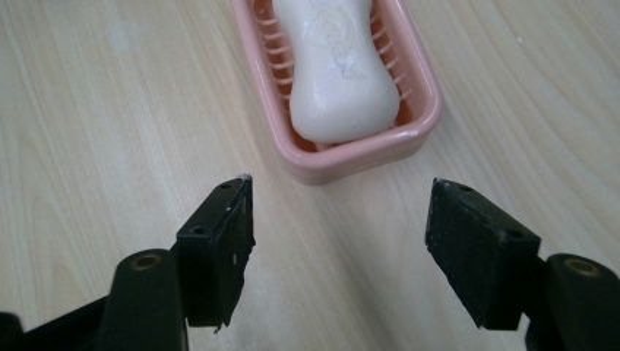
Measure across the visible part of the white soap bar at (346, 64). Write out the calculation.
Real size ≈ 3.9 cm
Opposite edges: (294, 73), (379, 59)
Size in pixels = sqrt((379 - 294)^2 + (73 - 59)^2) = 86 px
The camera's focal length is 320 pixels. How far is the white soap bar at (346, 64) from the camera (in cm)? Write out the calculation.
Distance = focal length * real size / size in pixels = 320 * 3.9 / 86 = 14.5 cm
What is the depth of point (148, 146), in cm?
18.8
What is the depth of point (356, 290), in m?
0.165
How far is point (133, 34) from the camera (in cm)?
20.5
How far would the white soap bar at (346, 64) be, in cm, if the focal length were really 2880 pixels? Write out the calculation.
Distance = focal length * real size / size in pixels = 2880 * 3.9 / 86 = 130.6 cm
